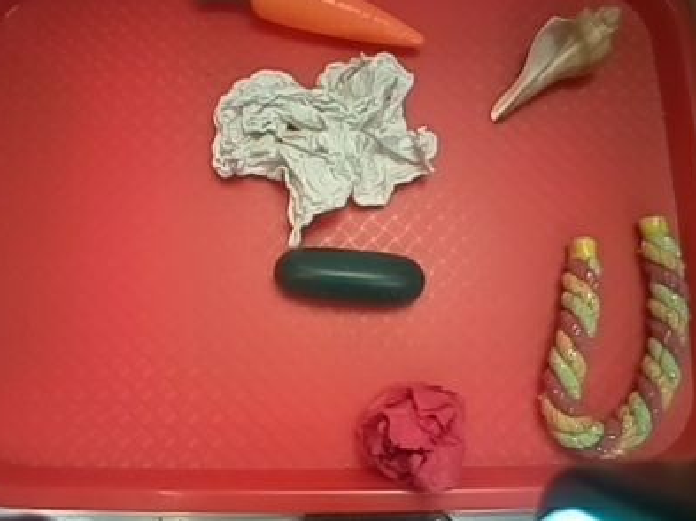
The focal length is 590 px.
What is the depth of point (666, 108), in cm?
30.8
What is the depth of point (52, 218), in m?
0.296
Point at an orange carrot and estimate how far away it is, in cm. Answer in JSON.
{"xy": [314, 2], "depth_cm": 29.8}
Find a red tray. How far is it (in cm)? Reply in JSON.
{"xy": [101, 326], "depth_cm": 28.9}
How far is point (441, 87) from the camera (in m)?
0.309
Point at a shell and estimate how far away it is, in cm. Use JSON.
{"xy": [562, 55], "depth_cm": 29.5}
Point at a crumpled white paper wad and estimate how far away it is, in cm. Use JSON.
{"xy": [323, 133], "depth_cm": 27.5}
